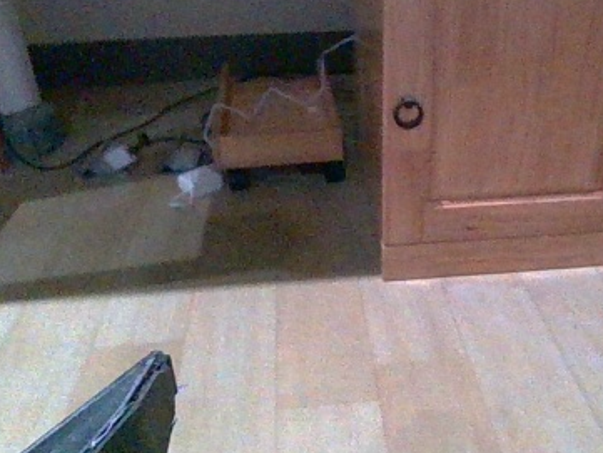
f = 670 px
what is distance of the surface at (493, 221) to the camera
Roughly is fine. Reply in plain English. Measured from the camera, the surface at (493, 221) is 97 cm away.
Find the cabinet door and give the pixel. (518, 72)
